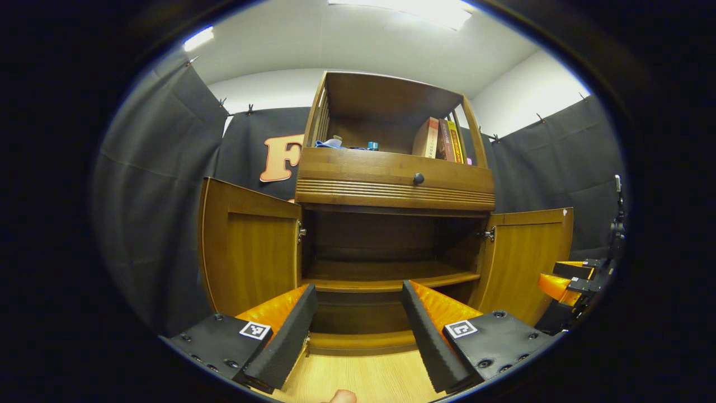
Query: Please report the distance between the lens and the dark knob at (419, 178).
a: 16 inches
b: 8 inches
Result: a
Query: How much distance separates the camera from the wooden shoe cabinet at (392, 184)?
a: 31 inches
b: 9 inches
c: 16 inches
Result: c
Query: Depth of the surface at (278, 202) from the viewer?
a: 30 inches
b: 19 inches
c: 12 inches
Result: c
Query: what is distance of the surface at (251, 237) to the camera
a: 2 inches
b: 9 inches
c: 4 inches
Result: b
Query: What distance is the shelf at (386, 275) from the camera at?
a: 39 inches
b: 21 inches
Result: b
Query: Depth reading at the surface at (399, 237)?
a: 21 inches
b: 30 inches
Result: b
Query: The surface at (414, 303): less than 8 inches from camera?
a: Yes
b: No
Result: a
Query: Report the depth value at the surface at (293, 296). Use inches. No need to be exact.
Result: 5 inches
